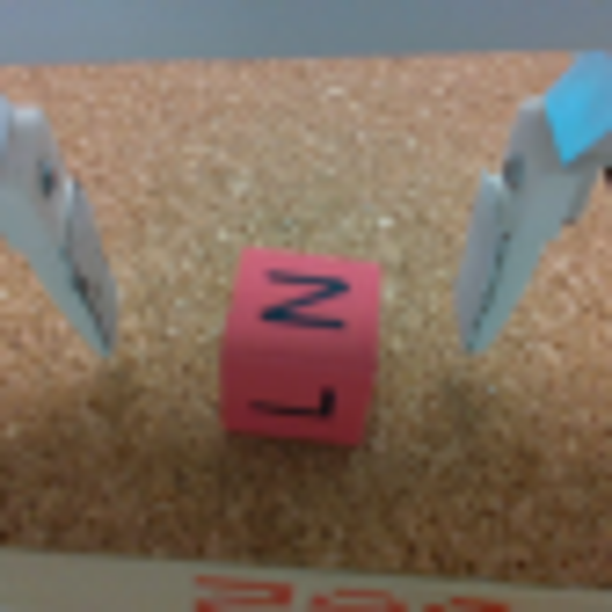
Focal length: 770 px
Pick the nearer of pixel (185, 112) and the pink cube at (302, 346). The pink cube at (302, 346).
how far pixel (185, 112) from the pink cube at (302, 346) 13.7 centimetres.
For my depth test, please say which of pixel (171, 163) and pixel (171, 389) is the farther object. Pixel (171, 163).
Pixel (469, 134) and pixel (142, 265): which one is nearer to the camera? Pixel (142, 265).
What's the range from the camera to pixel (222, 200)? 24.2 centimetres.
